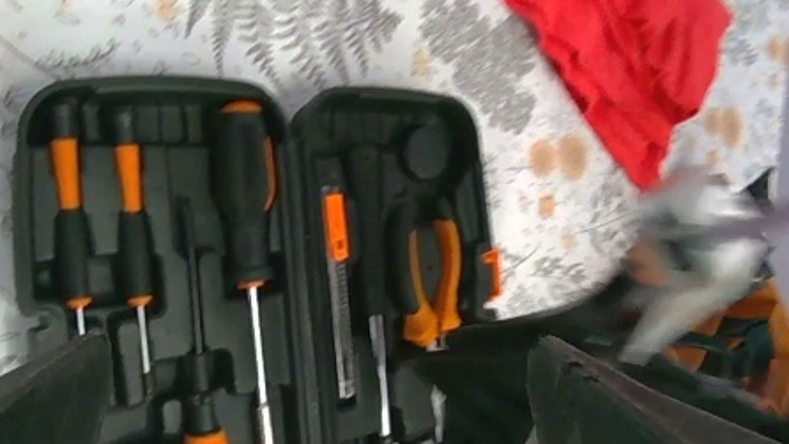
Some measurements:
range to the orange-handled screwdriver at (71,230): 31 centimetres
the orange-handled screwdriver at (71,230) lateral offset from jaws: Left 12 centimetres
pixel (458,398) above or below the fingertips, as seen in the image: Below
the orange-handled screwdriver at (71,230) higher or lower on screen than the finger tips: Higher
